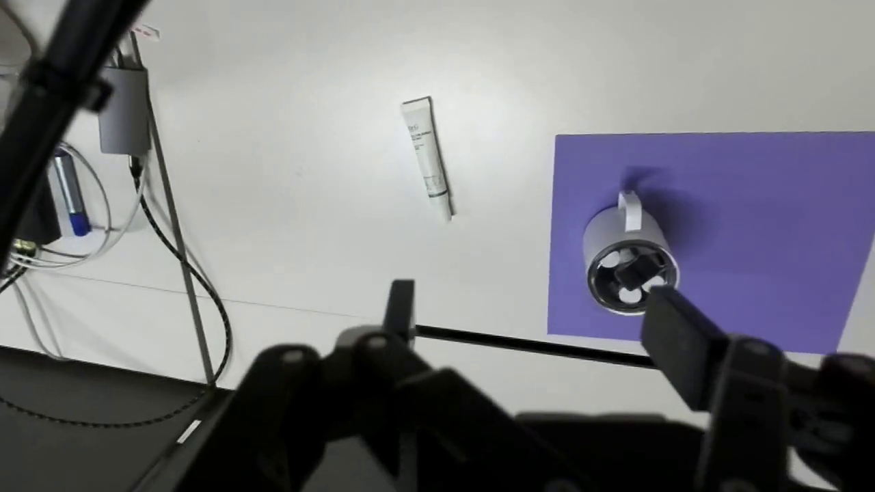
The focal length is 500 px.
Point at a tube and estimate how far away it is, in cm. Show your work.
Pixel: (425, 147)
Endpoints: (415, 99), (438, 214)
Span in pixels = sqrt((438 - 415)**2 + (214 - 99)**2) = 117 px
Physical span ~ 13.3 cm
Depth = focal length * physical span / span in pixels = 500 * 13.3 / 117 = 56.8 cm
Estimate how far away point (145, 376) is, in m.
0.845
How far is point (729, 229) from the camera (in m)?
0.548
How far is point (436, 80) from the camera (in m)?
0.546
